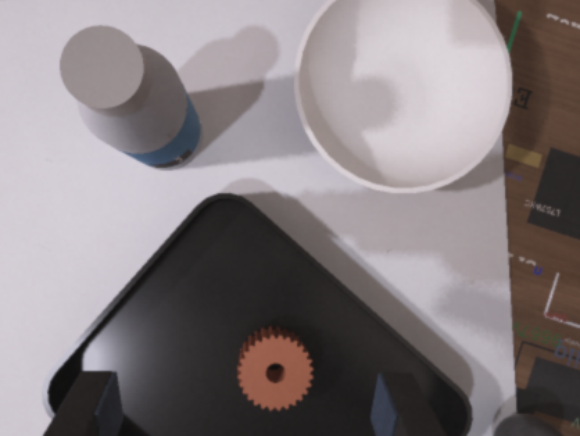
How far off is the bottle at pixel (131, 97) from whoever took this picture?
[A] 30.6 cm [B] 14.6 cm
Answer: B
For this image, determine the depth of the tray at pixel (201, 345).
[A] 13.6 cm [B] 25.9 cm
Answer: B
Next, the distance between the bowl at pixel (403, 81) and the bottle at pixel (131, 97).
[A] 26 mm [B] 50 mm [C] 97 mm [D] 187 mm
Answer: D
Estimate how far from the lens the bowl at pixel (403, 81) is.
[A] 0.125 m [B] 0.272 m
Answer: B
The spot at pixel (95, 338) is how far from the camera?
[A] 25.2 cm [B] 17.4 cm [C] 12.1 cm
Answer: A
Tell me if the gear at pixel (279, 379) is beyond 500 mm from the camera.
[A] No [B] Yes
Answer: A
